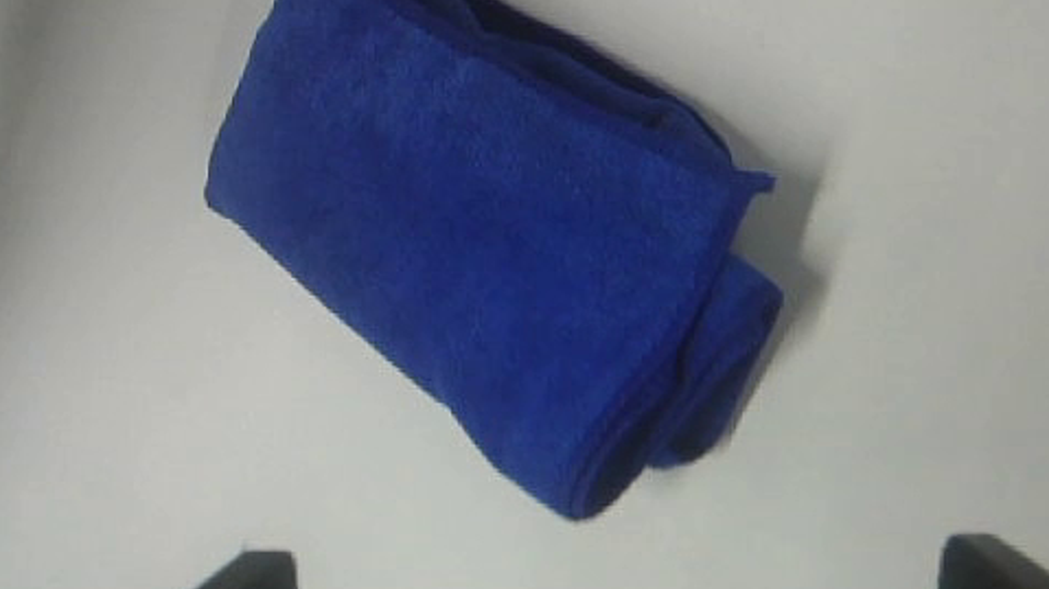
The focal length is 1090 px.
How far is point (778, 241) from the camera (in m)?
0.306
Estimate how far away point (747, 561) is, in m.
0.315
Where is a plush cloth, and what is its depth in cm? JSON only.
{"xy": [515, 213], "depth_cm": 26.9}
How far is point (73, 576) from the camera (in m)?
0.402
